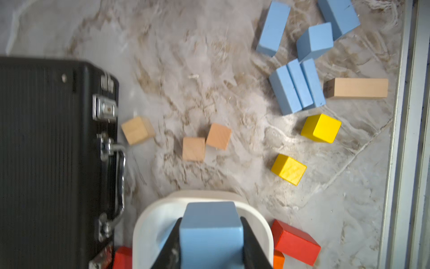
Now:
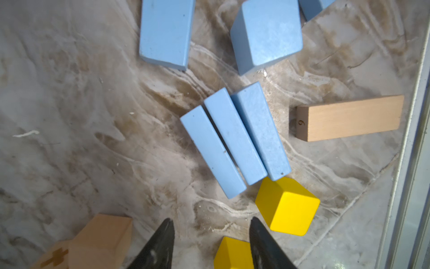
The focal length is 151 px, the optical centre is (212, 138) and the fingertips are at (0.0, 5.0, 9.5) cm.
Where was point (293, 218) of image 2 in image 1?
[326, 130]
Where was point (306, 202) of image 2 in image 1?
[333, 122]
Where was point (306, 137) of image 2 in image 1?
[333, 94]
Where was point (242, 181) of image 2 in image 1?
[300, 105]
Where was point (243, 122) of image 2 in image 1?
[304, 75]
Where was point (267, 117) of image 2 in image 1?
[315, 75]
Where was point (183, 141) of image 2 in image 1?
[265, 90]
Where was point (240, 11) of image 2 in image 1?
[307, 30]
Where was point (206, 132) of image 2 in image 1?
[286, 77]
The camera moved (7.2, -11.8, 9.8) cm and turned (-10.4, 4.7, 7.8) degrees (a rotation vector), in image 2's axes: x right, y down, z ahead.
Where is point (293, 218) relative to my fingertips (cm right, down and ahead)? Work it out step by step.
Same point in image 1: (326, 130)
Lens distortion: small
Corrected for the turn = (326, 130) rotated by (10.4, -4.7, -7.8) degrees = (307, 89)
Shift in y = 89 - 218 = -129 px
Pixels from centre = 89 - 138 = -49 px
Depth = (focal length × move down - pixels from centre × move ahead) / shift = (151 × (-11.8) - (-49) × 9.8) / (-129) = (-1781.8 - (-480.2)) / (-129) = -1301.6 / (-129) = 10.1 cm
Right of the camera ≈ 5.4 cm
Down from the camera ≈ 5.0 cm
From the fingertips = (right, down, depth) - fingertips = (5.4, 5.0, 10.1) - (0.0, 5.0, 9.5) = (5.4, 0.0, 0.6) cm
Between the fingers? no
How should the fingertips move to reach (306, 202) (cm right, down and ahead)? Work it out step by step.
Same point in image 1: (333, 122)
Lens distortion: small
Corrected for the turn = (333, 122) rotated by (10.4, -4.7, -7.8) degrees = (314, 80)
Shift in y = 80 - 202 = -122 px
Pixels from centre = 80 - 138 = -58 px
Depth = (focal length × move down - pixels from centre × move ahead) / shift = (151 × (-11.8) - (-58) × 9.8) / (-122) = (-1781.8 - (-568.4)) / (-122) = -1213.4 / (-122) = 9.9 cm
Right of the camera ≈ 6.2 cm
Down from the camera ≈ 3.9 cm
From the fingertips = (right, down, depth) - fingertips = (6.2, 3.9, 9.9) - (0.0, 5.0, 9.5) = (6.2, -1.1, 0.4) cm
Between the fingers? no
